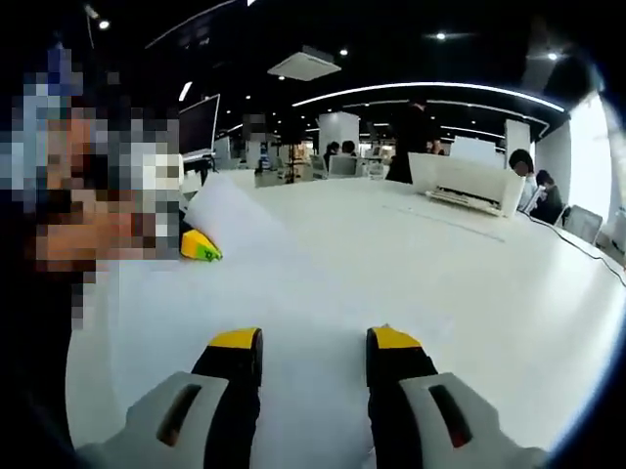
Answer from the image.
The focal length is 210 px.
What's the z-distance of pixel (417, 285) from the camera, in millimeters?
168 millimeters.
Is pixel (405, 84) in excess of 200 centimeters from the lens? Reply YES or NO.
YES.
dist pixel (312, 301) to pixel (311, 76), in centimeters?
400.8 centimeters.
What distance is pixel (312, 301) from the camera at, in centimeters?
15.3 centimeters.
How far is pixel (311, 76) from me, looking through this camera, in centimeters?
287.4 centimeters.
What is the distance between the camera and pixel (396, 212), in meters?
0.407 meters.
